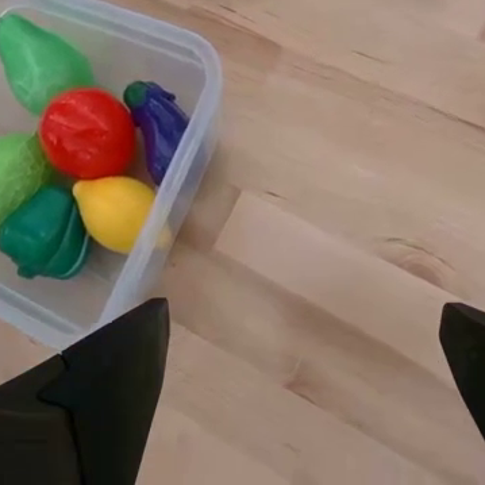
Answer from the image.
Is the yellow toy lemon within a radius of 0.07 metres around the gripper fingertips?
no
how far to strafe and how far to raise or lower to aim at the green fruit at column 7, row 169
0.160 metres to the left / 0.007 metres up
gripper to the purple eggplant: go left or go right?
left
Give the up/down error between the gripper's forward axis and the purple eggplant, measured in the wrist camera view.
0.035 metres up
